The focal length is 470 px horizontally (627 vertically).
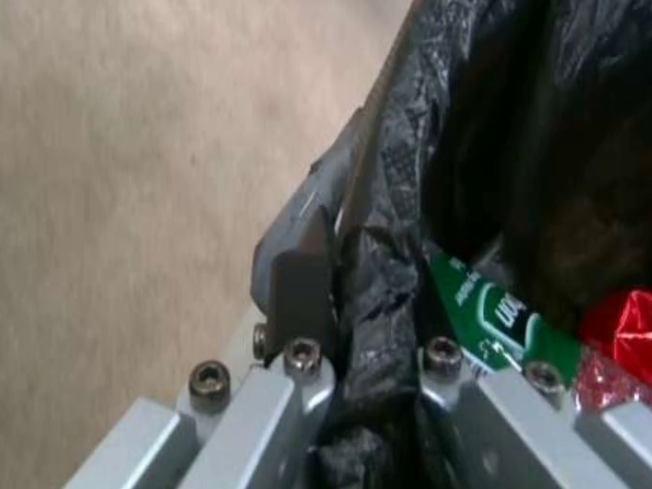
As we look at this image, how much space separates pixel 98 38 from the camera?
672 millimetres

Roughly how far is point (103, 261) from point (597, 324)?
0.52 meters

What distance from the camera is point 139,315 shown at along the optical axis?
567 millimetres

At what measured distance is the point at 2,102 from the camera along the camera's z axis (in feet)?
1.74

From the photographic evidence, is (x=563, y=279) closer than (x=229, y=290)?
Yes

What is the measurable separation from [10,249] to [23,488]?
0.19 metres

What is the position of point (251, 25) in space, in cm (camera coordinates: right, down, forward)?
(-16.4, -36.0, 99.6)

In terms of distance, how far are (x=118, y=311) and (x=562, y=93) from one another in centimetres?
51.8

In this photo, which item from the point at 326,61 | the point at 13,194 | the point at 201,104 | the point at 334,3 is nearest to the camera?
the point at 13,194

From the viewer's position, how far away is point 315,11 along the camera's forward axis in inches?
49.84

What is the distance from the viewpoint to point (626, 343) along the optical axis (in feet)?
0.70

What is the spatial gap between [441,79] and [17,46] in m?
0.64

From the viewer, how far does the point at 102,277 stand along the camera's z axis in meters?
0.55

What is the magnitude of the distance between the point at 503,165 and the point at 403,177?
102mm

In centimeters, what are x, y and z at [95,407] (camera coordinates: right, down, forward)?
(-25.4, 13.5, 49.2)

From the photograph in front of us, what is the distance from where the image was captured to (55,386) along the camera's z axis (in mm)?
469

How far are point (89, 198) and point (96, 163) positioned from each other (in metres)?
0.04

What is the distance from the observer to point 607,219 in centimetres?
21.0

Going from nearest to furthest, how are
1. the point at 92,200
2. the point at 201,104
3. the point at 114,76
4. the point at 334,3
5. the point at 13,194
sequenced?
the point at 13,194, the point at 92,200, the point at 114,76, the point at 201,104, the point at 334,3

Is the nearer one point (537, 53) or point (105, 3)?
point (537, 53)

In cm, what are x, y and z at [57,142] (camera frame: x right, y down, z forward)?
(-34.2, -9.7, 56.5)

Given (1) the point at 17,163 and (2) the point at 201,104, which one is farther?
(2) the point at 201,104

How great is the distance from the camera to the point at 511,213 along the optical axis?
20.3 cm
